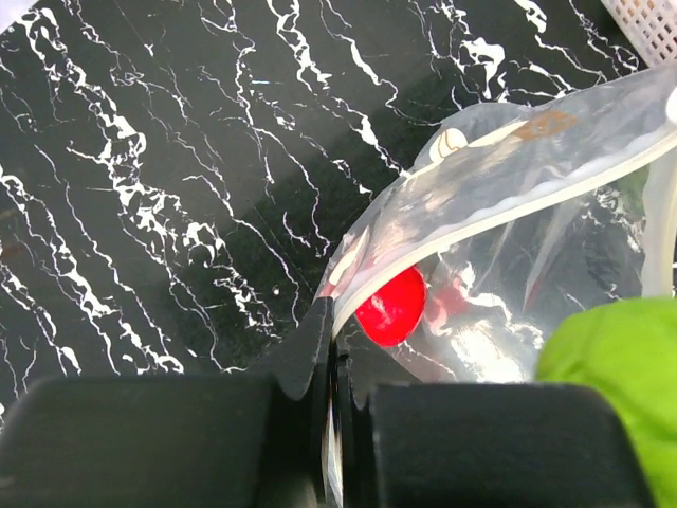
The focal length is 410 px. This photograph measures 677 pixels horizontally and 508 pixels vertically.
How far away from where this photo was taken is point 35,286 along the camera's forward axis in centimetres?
42.6

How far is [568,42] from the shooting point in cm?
35.6

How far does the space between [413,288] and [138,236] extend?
0.280 meters

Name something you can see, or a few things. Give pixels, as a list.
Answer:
- zipper [497, 221]
- zip-top bag [528, 169]

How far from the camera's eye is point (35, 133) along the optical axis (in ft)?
1.428

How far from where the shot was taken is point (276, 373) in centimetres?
8.2

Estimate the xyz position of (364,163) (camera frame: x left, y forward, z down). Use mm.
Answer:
(-22, 379, -86)

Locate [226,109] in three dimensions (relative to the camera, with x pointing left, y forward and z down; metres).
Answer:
(0.111, 0.402, -0.145)

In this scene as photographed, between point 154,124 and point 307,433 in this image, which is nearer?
point 307,433

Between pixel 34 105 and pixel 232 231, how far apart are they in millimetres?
267

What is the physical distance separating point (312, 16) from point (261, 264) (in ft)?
0.796

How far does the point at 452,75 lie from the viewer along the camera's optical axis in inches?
14.57

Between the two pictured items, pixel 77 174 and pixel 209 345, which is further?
pixel 77 174

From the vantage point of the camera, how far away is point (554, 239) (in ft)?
1.113

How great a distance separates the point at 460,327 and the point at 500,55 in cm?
24.4

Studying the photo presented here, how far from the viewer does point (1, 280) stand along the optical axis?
43.2 cm

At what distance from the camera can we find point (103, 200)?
0.419 meters

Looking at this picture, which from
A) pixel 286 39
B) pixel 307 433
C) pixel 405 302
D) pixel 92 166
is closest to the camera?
pixel 307 433
